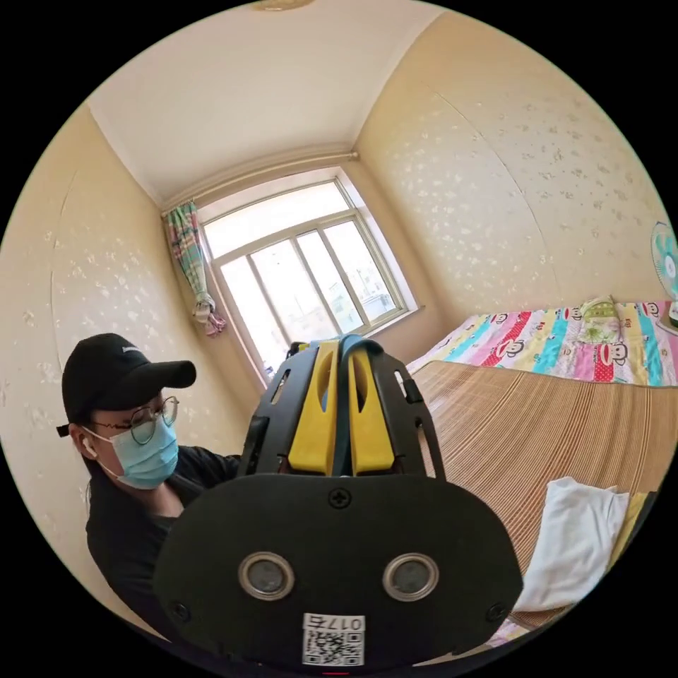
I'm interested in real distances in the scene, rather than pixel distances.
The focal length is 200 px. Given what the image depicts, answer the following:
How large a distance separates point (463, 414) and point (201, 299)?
1.695 meters

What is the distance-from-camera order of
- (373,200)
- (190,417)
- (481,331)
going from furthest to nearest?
1. (373,200)
2. (481,331)
3. (190,417)

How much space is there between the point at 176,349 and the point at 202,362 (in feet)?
0.957

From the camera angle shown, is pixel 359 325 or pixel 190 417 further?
pixel 359 325

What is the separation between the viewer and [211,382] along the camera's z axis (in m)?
1.191

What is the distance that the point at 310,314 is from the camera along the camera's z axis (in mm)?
1713

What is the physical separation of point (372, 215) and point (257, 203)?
115.1 cm

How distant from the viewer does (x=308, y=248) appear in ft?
5.610

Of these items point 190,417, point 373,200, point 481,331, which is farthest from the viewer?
point 373,200

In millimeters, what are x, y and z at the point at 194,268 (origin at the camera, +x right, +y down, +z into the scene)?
(-1084, -586, 1181)

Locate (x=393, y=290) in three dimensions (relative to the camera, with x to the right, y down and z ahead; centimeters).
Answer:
(55.0, -56.1, 190.8)

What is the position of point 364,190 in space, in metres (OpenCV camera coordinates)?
(0.263, -1.570, 1.620)

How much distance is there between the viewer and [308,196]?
1.692 m

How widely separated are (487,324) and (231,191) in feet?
7.805

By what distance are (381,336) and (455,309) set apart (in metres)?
0.771

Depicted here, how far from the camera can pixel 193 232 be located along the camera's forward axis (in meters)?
1.160

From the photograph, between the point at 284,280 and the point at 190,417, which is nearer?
the point at 190,417

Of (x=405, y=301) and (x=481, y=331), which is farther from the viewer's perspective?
(x=405, y=301)

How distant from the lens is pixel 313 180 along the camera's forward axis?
64.08 inches

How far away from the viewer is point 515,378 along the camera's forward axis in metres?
0.626

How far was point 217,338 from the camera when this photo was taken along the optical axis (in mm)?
1385

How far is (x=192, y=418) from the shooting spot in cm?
78.7

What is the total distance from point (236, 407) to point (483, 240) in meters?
2.253
